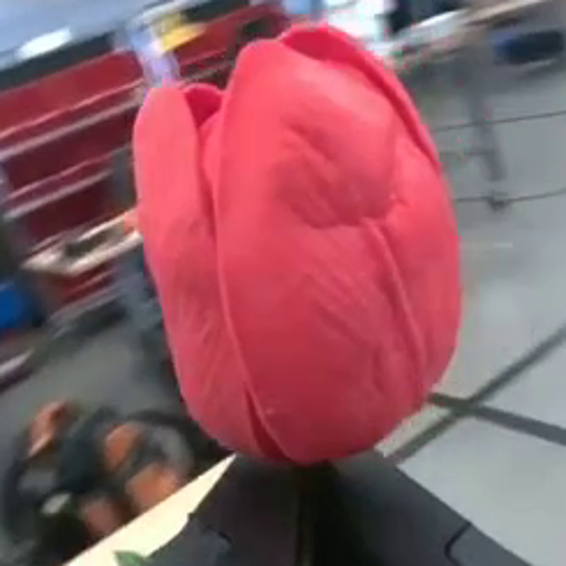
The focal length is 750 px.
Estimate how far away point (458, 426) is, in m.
2.465
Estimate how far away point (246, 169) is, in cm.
8.1
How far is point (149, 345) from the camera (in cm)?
269.7
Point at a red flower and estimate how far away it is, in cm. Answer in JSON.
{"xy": [294, 204], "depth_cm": 8.0}
